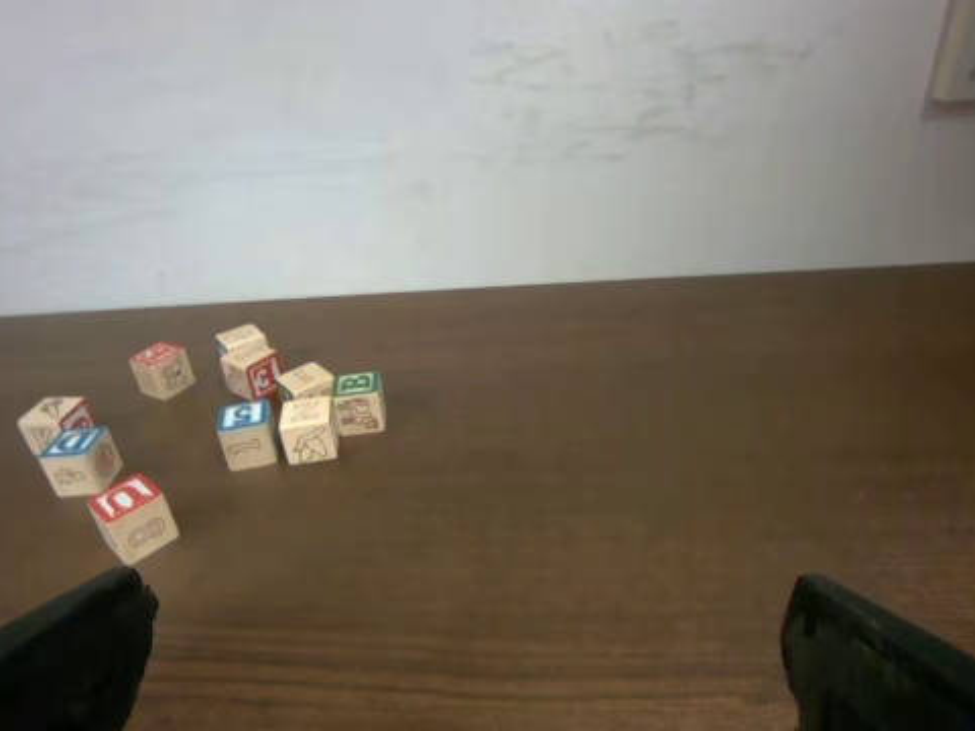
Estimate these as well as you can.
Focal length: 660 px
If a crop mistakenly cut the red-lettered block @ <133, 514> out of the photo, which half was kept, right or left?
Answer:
right
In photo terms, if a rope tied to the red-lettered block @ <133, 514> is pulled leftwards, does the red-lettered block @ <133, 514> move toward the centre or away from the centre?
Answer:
away from the centre
